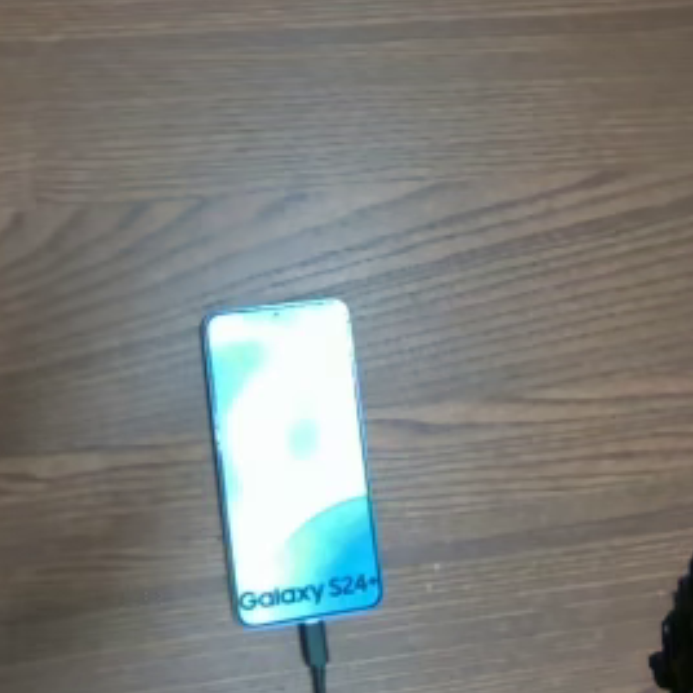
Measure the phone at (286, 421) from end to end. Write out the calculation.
True size ≈ 15.6 cm
Edges: (273, 307), (310, 618)
Apparent size = √((310 - 273)² + (618 - 307)²) = 313 px
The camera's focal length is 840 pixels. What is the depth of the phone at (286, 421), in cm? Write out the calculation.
Distance = focal length × true size / apparent size = 840 × 15.6 / 313 = 41.9 cm
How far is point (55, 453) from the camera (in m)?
0.42
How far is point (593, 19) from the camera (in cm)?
49.2
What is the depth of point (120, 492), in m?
0.42
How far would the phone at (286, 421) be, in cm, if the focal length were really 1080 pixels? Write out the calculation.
Distance = focal length × true size / apparent size = 1080 × 15.6 / 313 = 53.8 cm
